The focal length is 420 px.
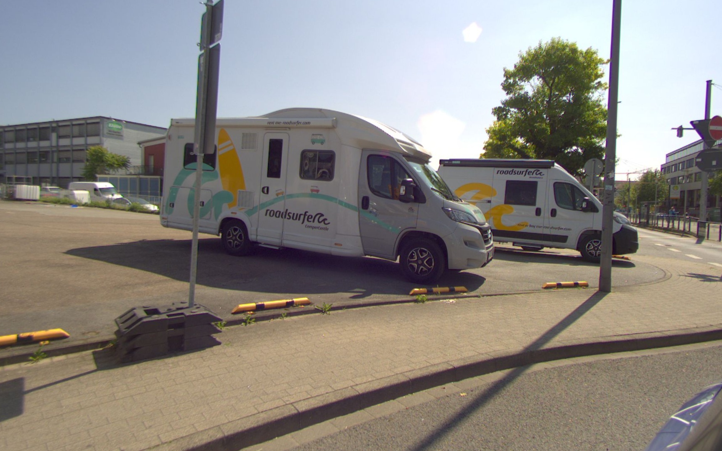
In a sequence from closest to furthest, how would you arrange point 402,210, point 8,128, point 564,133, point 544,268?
point 402,210 < point 544,268 < point 564,133 < point 8,128

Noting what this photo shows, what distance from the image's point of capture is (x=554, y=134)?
30748 mm

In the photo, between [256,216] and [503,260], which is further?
[503,260]

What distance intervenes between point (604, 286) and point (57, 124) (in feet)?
233

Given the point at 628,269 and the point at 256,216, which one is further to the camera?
the point at 628,269

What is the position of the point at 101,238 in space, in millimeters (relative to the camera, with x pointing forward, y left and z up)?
(9126, 5782, -292)

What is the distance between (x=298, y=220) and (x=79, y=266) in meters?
3.49

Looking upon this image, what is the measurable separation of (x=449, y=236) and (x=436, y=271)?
1.84 feet

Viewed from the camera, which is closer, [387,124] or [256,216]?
[387,124]

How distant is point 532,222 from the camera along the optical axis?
37.6ft

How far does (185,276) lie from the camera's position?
20.5 ft

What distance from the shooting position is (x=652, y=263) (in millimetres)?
10649

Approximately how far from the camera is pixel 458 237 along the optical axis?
650 centimetres

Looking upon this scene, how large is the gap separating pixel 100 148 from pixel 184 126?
1801 inches

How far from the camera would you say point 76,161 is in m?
56.4

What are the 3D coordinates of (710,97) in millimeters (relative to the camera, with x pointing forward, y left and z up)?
(28115, -23378, 8260)

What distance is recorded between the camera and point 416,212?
6.72 m

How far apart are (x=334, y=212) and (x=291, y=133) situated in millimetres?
1665

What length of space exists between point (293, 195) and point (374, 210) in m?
1.58

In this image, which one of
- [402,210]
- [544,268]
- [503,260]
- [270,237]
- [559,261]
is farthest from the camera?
[559,261]

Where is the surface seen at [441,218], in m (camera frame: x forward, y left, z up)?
(6.58, -1.27, 0.11)

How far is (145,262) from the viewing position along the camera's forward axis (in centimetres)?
698

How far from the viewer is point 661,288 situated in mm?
7203
